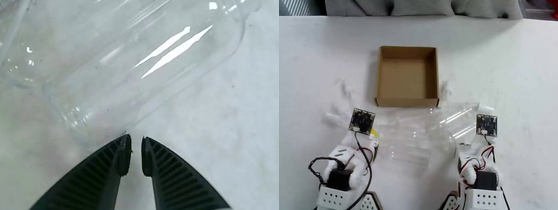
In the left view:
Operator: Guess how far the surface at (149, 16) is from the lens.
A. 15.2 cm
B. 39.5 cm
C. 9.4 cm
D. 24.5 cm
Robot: A. 15.2 cm
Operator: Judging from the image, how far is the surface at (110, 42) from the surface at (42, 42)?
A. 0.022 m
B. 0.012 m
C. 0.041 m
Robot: C. 0.041 m
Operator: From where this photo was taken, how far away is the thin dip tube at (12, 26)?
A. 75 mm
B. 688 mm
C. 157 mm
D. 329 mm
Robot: C. 157 mm
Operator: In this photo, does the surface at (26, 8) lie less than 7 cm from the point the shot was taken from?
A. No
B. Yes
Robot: A. No
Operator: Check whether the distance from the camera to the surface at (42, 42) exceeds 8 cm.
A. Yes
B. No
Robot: A. Yes
